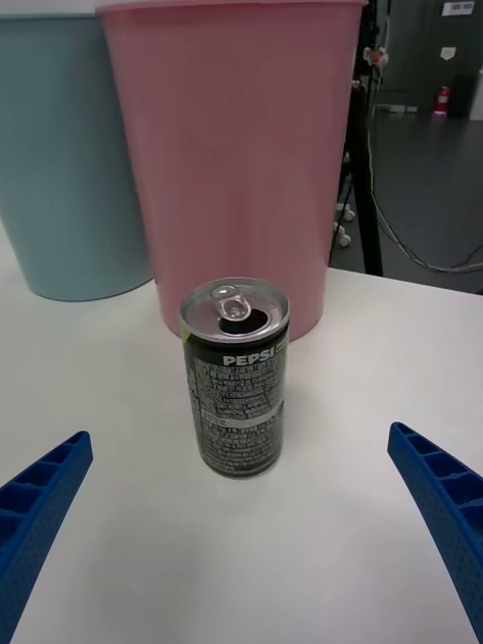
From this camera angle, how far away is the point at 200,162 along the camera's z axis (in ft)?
0.763

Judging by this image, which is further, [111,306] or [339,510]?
[111,306]

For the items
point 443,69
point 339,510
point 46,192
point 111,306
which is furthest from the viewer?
point 443,69

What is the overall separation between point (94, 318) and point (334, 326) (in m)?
0.213

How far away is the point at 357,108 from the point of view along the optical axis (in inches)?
27.84

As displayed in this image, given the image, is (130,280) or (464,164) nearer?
(130,280)

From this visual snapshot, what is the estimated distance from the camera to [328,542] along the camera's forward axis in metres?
0.198

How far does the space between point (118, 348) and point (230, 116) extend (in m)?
0.196

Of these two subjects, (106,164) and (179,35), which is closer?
(179,35)

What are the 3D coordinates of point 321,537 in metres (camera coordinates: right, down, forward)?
(0.040, 0.109, 0.200)

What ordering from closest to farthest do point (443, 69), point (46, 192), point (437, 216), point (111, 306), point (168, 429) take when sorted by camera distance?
point (168, 429) → point (46, 192) → point (111, 306) → point (437, 216) → point (443, 69)

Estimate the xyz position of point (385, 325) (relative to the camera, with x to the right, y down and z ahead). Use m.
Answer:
(0.123, 0.003, 0.344)

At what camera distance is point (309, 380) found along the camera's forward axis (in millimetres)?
292

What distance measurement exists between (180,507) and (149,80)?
0.761ft

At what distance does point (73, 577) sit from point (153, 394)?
0.398ft

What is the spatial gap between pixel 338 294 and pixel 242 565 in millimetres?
258

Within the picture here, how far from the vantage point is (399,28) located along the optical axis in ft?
17.244

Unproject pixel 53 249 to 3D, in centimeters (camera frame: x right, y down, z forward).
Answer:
(-16.6, -6.4, 35.1)

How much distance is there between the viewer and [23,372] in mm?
306

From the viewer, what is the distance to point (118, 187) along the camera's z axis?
340mm

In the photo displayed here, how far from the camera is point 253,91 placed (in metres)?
0.210

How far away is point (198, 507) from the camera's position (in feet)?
0.705

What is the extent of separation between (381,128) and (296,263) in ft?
18.294
